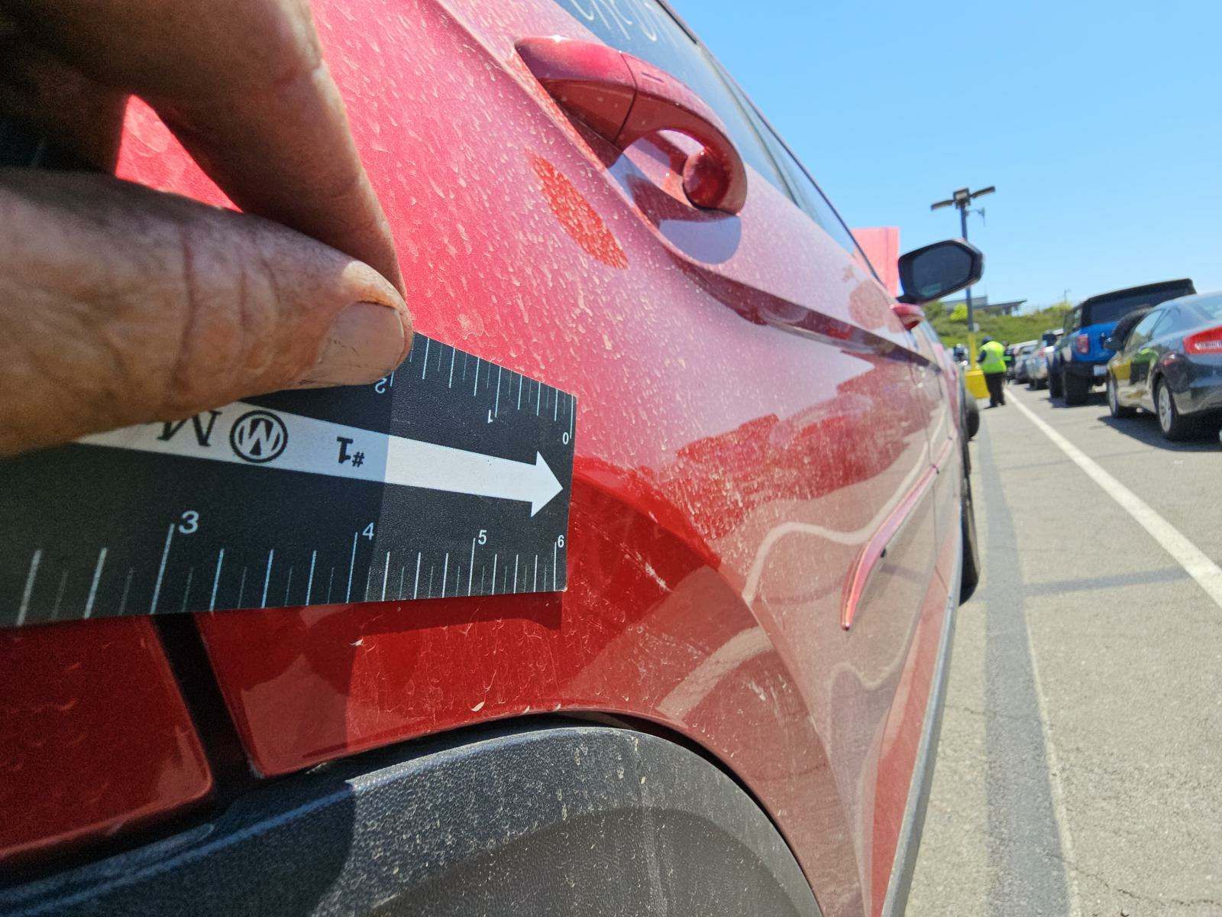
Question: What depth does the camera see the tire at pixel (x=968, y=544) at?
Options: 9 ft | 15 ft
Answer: 15 ft

